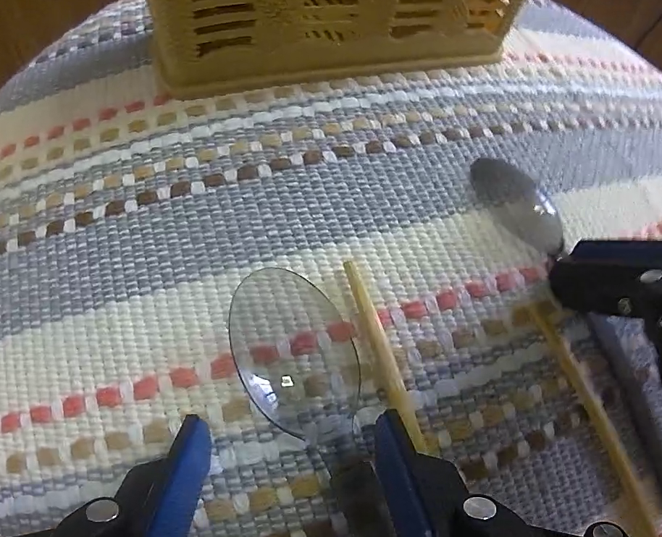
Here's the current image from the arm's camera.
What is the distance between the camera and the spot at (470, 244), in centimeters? It's about 15.9 centimeters away.
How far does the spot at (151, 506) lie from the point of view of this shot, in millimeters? Somewhere near 74 millimeters.
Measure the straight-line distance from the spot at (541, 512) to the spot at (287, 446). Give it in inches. About 3.4 inches.
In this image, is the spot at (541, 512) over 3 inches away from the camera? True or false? true
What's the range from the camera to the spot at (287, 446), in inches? It's roughly 4.7 inches from the lens.
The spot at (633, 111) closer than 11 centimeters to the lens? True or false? false
